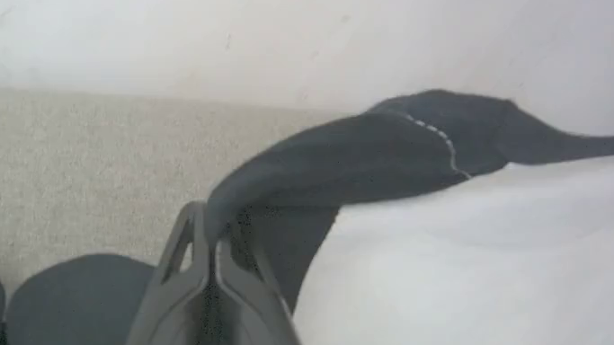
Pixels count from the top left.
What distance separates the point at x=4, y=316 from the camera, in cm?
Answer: 19.7
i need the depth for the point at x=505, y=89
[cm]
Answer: 67.0
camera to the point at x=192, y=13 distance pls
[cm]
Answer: 44.4
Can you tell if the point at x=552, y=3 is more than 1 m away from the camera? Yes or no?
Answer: No
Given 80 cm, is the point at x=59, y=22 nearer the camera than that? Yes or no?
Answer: Yes
